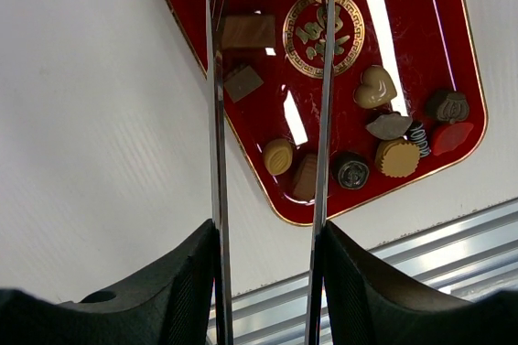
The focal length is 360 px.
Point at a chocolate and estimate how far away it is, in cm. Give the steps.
Position in the image: (447, 106)
Opposite edges: (427, 102), (469, 110)
Size in pixels = sqrt((469 - 427)^2 + (110 - 102)^2) = 43 px
True size ≈ 2.9 cm
Depth = focal length * true size / size in pixels = 360 * 2.9 / 43 = 24.3 cm
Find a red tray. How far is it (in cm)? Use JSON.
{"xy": [423, 16], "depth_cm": 23.9}
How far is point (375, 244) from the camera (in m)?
0.309
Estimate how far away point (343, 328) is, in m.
0.102
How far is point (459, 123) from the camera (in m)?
0.257
